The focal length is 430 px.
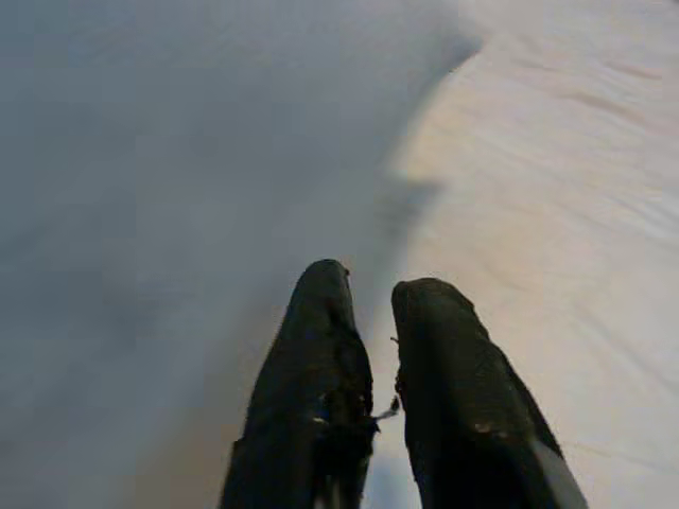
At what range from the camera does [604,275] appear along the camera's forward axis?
0.317 meters

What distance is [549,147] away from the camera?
0.450m

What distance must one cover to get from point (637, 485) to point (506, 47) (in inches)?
25.25

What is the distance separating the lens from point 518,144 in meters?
0.458

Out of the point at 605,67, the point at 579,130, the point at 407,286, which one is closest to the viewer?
the point at 407,286

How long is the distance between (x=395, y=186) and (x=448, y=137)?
11.6cm

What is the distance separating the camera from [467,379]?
62 mm

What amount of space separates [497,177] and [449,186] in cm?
5.0

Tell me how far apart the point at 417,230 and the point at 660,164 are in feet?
0.868

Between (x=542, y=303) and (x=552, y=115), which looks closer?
(x=542, y=303)

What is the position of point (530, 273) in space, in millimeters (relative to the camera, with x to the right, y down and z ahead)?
(142, 15, 322)

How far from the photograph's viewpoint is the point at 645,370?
10.20 inches

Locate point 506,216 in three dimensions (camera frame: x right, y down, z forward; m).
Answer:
(0.142, -0.031, 0.370)

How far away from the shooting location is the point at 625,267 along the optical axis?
12.68 inches

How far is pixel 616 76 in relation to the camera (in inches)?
22.45

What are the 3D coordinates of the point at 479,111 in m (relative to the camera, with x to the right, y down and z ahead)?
(0.166, -0.169, 0.517)

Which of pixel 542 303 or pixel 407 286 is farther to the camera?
pixel 542 303

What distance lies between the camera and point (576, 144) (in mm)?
453

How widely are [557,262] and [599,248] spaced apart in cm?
4.1

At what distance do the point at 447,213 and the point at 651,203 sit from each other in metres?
0.180

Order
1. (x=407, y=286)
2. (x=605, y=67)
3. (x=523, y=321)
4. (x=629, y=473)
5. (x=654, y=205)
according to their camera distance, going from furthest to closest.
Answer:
1. (x=605, y=67)
2. (x=654, y=205)
3. (x=523, y=321)
4. (x=629, y=473)
5. (x=407, y=286)

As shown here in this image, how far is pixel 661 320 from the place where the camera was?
0.285 meters
